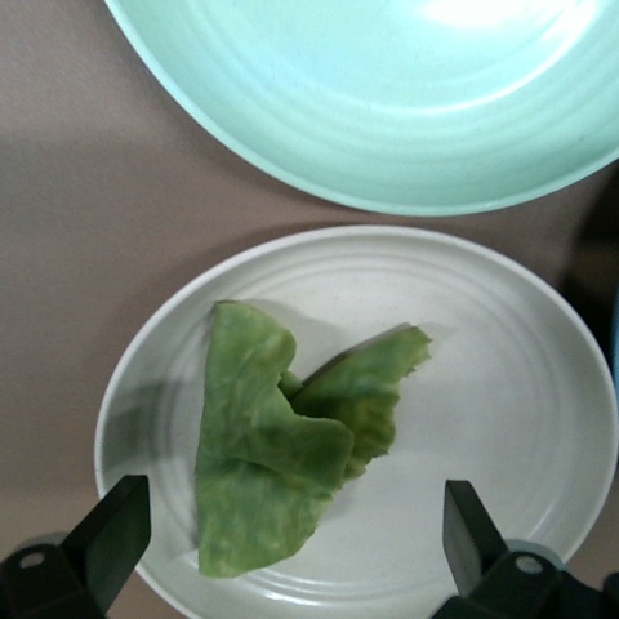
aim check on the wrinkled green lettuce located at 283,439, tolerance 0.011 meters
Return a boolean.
false
